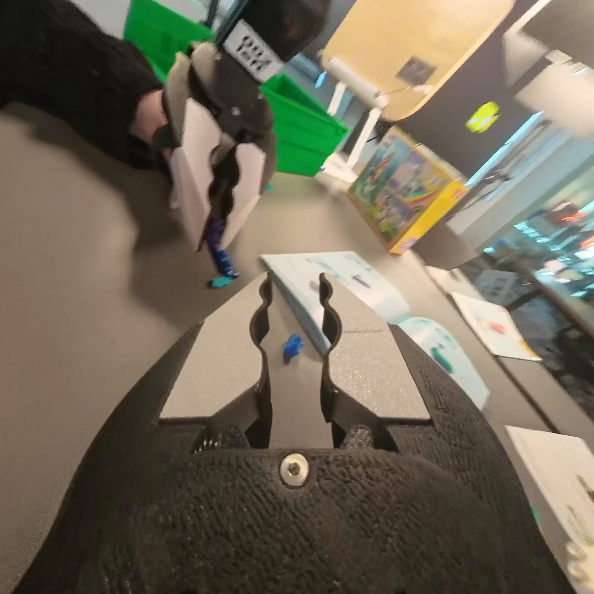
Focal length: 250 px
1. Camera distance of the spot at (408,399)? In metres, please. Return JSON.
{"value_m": 0.068}
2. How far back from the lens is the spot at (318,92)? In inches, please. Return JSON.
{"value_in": 100.5}
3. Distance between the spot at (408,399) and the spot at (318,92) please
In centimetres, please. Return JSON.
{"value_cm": 327.1}
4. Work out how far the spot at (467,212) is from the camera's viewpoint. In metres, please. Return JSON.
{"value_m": 4.462}
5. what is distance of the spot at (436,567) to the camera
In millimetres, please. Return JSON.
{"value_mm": 39}
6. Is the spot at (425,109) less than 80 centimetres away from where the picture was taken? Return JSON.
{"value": false}
